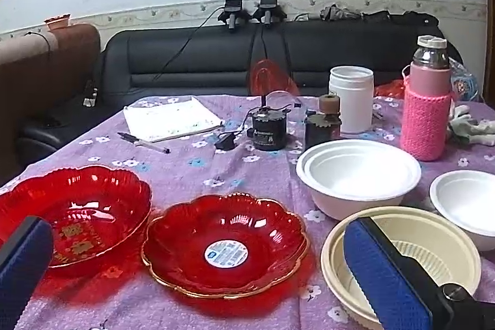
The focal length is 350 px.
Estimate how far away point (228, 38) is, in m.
1.626
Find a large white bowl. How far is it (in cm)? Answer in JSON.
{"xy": [358, 178], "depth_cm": 40.1}
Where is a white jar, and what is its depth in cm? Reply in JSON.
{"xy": [350, 99], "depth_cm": 55.2}
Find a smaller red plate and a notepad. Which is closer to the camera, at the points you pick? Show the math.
Smaller red plate: pixel (226, 246), depth ≈ 34.0 cm
Notepad: pixel (172, 121), depth ≈ 69.4 cm
Comparison: 34.0 < 69.4
Closer: smaller red plate
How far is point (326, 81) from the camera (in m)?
1.506
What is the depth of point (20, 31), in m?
2.221
